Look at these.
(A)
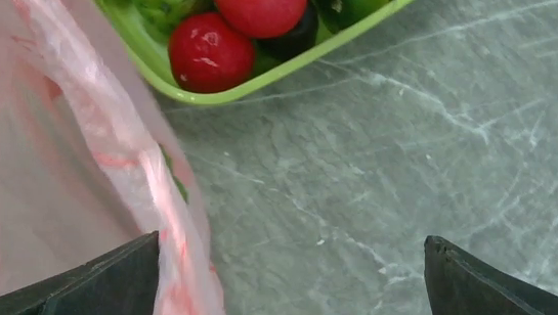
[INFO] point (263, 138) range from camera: 45.2 cm.
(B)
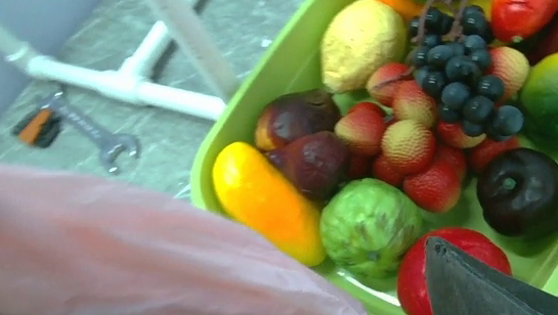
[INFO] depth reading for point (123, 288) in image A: 11.9 cm.
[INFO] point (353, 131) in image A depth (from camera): 47.1 cm.
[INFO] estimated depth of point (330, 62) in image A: 47.7 cm.
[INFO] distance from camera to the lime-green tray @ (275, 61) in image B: 40.1 cm.
